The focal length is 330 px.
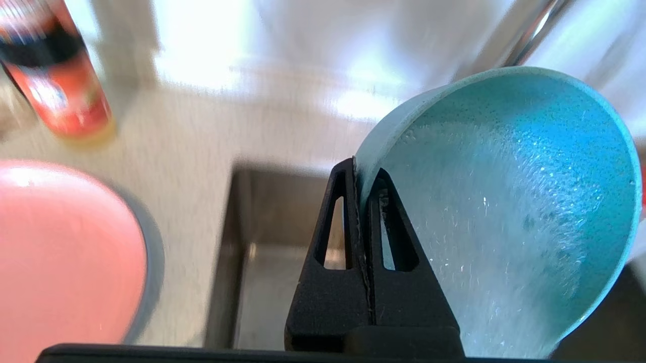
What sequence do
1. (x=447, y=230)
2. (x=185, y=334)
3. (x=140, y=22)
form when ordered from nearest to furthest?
1. (x=447, y=230)
2. (x=185, y=334)
3. (x=140, y=22)

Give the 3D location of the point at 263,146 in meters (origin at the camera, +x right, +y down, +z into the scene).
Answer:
(-0.067, -0.039, 0.360)

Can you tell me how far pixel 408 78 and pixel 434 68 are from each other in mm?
33

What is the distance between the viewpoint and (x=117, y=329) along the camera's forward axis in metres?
0.23

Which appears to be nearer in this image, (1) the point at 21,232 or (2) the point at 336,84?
(1) the point at 21,232

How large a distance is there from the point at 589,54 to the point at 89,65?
535 mm

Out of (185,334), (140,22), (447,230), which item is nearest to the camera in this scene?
(447,230)

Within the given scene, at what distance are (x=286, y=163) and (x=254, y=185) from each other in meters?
0.05

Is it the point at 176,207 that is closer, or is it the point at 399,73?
the point at 176,207

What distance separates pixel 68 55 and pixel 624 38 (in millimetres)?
563

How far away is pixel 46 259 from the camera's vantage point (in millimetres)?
255

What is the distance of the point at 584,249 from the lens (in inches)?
6.95

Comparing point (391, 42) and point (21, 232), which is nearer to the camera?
point (21, 232)

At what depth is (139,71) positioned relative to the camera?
37.5 cm

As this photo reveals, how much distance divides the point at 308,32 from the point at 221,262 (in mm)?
258

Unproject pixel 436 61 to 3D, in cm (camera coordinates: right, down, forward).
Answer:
(13.2, -14.4, 39.4)

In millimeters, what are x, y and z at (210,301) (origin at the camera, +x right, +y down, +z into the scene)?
(-94, 98, 267)

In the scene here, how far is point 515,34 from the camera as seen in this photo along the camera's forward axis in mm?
373

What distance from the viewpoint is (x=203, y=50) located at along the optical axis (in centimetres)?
37.1

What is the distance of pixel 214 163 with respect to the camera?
33.6cm

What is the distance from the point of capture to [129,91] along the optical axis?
365 millimetres

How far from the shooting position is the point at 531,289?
17.8cm

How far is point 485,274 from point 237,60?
0.34 m
